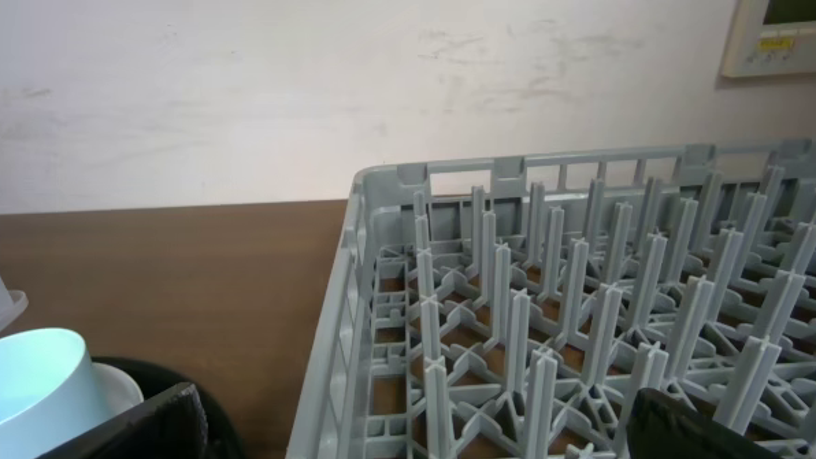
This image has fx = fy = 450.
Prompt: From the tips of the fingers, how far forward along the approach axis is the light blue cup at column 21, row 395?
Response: In the gripper's forward direction, the gap from the tips to the light blue cup at column 21, row 395 measures 11.0 cm.

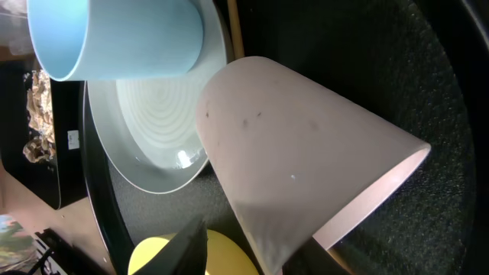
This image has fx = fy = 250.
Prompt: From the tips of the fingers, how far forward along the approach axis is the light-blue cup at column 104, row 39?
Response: In the gripper's forward direction, the gap from the tips to the light-blue cup at column 104, row 39 measures 5.4 cm.

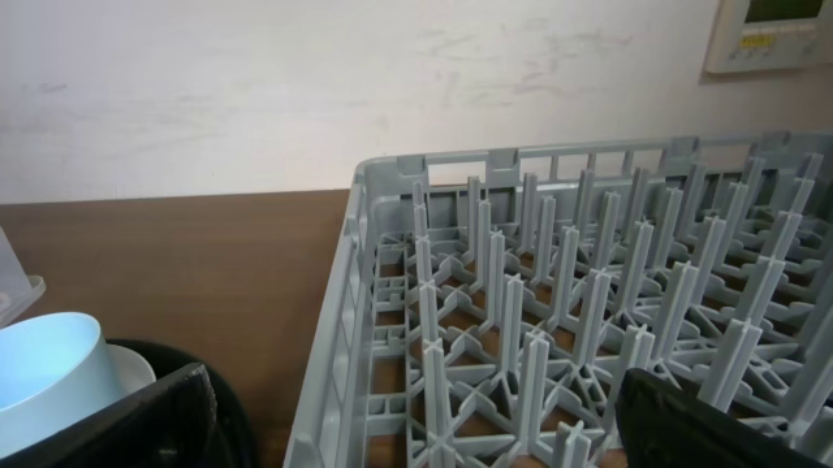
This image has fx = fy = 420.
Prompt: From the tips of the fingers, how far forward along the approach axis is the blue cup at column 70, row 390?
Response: In the gripper's forward direction, the gap from the tips to the blue cup at column 70, row 390 measures 8.9 cm.

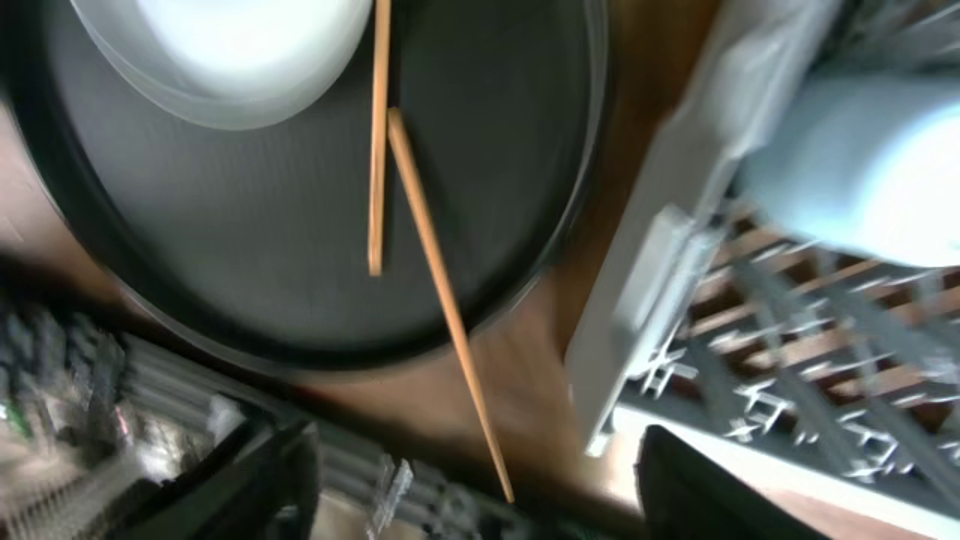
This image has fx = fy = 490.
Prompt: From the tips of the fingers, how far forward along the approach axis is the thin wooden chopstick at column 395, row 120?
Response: In the gripper's forward direction, the gap from the tips to the thin wooden chopstick at column 395, row 120 measures 22.6 cm.

